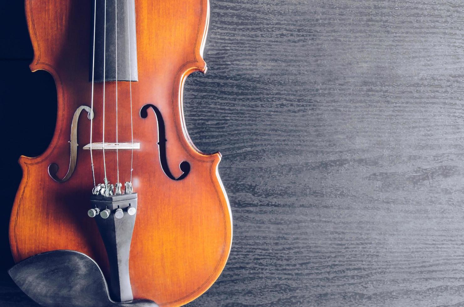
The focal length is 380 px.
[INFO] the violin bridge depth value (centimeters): 34.0
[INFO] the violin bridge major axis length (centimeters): 5.0
